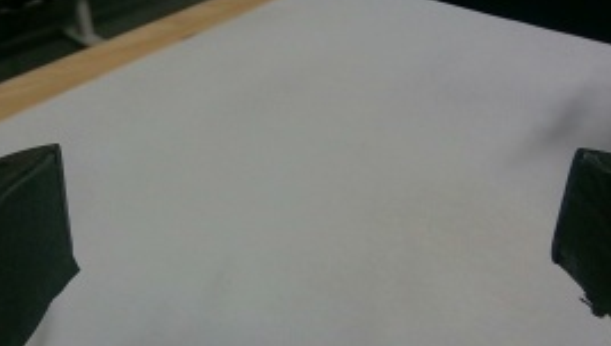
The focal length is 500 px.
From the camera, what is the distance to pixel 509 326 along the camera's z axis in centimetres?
27.8

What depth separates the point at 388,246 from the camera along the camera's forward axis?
0.314 meters

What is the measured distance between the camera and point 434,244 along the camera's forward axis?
0.318 m

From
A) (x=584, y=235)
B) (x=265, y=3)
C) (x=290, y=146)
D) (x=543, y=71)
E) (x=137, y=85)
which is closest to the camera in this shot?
(x=584, y=235)

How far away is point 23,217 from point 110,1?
2.281m

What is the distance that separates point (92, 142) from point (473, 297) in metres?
0.288

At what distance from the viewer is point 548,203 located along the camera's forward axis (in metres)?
0.355

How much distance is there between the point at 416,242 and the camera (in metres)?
0.319

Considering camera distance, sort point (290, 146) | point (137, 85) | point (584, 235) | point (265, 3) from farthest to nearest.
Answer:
point (265, 3) > point (137, 85) > point (290, 146) > point (584, 235)

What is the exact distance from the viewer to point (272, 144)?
1.263 ft

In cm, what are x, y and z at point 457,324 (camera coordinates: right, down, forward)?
(8.0, 8.1, 27.6)

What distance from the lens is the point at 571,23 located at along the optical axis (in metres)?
0.894

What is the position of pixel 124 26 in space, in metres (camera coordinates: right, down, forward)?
(-0.716, -0.581, 1.872)

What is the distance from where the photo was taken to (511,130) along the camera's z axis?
419mm

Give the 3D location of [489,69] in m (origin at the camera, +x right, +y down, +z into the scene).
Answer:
(0.180, -0.103, 0.500)

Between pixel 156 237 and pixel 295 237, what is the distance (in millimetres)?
87

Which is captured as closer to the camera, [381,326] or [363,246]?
[381,326]

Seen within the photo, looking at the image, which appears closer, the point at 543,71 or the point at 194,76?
the point at 194,76

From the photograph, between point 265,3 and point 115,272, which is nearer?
point 115,272

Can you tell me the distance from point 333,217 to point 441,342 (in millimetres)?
100

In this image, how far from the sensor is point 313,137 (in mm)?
395

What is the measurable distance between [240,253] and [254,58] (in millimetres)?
254

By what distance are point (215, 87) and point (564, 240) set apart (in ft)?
1.268
